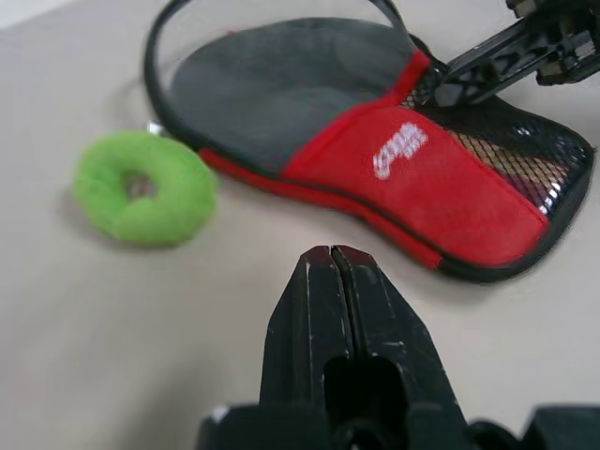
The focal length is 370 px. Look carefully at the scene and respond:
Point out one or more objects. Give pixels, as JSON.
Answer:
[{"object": "mesh pocket", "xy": [511, 159]}]

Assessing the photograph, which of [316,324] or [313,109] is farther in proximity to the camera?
[313,109]

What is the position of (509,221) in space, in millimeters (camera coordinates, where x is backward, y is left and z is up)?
(-177, -101, 2)

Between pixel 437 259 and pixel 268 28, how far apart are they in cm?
22.7

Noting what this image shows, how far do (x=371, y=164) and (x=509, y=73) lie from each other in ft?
0.312

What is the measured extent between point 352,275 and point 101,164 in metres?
0.164

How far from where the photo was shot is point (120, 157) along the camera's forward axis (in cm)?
18.7

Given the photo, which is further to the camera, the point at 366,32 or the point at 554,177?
the point at 366,32

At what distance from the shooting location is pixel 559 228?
181 millimetres

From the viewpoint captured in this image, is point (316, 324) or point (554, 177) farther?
point (554, 177)

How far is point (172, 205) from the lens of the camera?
0.180 meters

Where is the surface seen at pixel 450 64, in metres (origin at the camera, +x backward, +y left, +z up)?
(-0.224, -0.092, 0.100)

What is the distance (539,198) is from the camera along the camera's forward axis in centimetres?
18.3

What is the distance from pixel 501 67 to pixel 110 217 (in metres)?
0.224

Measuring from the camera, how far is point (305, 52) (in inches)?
10.44

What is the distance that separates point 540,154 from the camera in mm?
196

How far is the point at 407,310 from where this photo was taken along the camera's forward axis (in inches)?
2.70

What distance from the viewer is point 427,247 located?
7.05 inches
